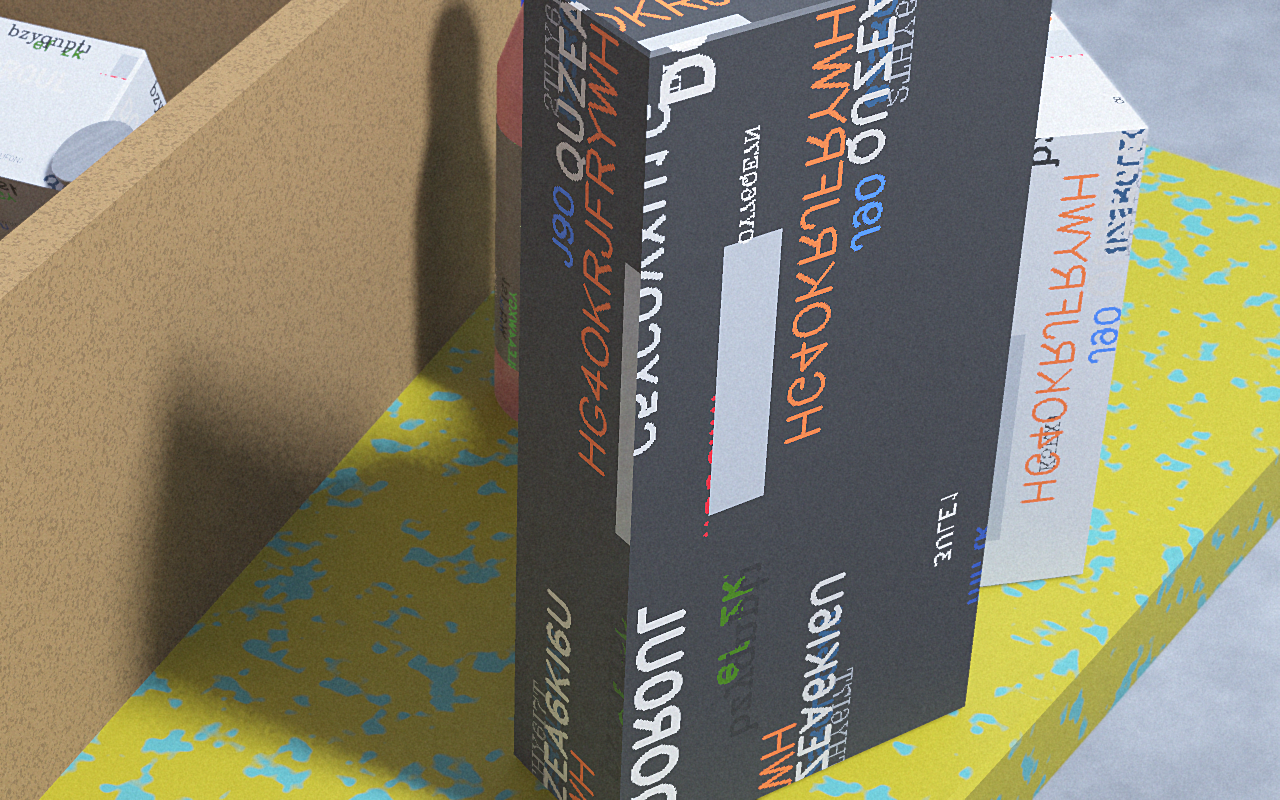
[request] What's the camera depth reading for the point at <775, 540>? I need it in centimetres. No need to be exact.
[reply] 57 cm
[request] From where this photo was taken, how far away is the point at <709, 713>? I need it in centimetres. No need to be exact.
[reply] 59 cm
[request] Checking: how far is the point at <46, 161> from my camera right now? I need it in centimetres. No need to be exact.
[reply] 68 cm
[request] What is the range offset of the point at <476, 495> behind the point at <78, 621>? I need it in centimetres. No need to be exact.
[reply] 10 cm
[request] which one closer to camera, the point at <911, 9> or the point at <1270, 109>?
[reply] The point at <911, 9>
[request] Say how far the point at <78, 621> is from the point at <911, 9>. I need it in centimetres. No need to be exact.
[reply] 22 cm
